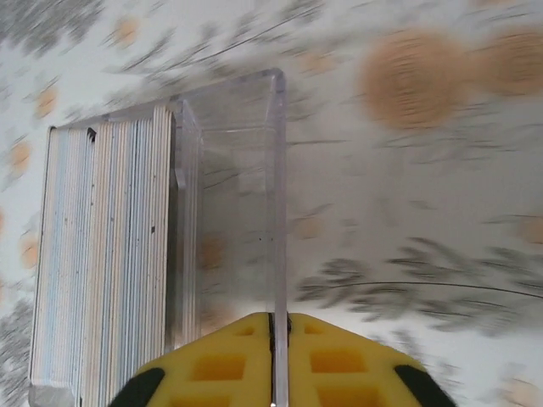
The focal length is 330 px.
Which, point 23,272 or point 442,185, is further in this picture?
point 23,272

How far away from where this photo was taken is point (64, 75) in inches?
7.47

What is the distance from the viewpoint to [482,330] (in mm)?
125

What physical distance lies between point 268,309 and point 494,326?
0.088 m

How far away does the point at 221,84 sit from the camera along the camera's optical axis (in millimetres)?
161

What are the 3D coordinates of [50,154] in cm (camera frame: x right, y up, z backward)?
(-7.8, 1.7, -11.4)

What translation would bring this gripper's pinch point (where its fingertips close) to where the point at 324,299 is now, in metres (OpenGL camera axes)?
(0.020, -0.005, -0.047)

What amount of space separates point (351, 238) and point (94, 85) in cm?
16.2

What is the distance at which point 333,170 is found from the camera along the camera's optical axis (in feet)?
0.478

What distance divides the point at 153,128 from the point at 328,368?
0.086 m

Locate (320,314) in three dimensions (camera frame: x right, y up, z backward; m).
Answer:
(0.020, -0.047, -0.140)

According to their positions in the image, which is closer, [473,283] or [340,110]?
[473,283]

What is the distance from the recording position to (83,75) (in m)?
0.186

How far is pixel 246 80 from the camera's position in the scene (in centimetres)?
15.7

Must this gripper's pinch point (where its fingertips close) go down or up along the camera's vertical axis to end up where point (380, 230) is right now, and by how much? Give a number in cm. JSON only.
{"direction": "up", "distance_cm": 2.4}

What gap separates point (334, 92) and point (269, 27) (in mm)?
48

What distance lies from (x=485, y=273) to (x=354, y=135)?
0.076 m

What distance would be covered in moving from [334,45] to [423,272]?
108 mm

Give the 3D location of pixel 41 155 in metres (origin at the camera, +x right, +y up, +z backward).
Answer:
(-0.133, 0.027, -0.187)

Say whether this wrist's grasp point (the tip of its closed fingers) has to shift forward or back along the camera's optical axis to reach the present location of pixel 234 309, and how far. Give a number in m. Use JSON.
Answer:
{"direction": "forward", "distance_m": 0.056}

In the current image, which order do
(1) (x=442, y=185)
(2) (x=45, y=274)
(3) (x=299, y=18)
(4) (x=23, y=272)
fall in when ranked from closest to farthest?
1. (2) (x=45, y=274)
2. (1) (x=442, y=185)
3. (3) (x=299, y=18)
4. (4) (x=23, y=272)

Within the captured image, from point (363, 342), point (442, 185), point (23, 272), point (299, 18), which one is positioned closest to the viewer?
point (363, 342)

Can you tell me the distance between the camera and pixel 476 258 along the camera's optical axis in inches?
5.05

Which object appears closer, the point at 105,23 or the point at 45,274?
the point at 45,274

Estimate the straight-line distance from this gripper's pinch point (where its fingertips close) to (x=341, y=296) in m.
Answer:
0.053

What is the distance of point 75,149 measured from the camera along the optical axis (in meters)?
0.111

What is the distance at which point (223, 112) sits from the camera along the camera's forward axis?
157 millimetres
